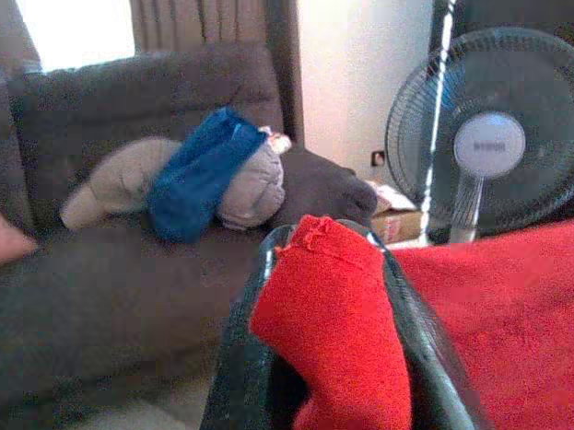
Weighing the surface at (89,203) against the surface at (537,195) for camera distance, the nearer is the surface at (537,195).
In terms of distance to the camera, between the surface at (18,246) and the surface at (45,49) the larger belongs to the surface at (45,49).
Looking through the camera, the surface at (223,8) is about 1.297m away.
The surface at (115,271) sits 0.853m from the camera.
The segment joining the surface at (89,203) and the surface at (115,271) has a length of 0.305m.
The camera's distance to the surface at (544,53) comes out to 0.580m.
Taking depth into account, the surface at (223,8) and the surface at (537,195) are 1.159m apart.
